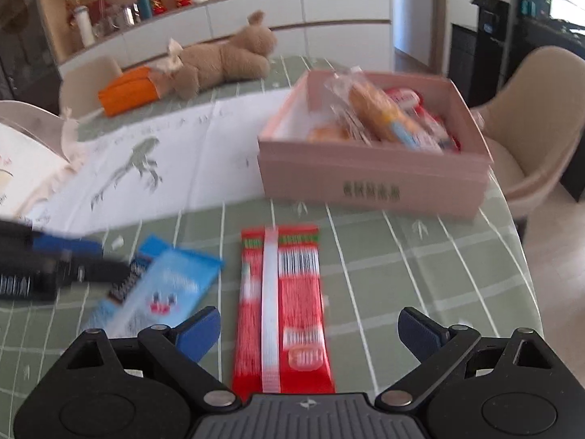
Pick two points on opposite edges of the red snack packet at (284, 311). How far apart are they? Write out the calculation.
Actual size ≈ 5.6 cm
Opposite edges: (238, 315), (322, 308)
Size in the image = √((322 - 238)² + (315 - 308)²) = 84 px
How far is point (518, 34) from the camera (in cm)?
132.7
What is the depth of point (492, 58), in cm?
153.4
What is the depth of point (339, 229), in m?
0.25
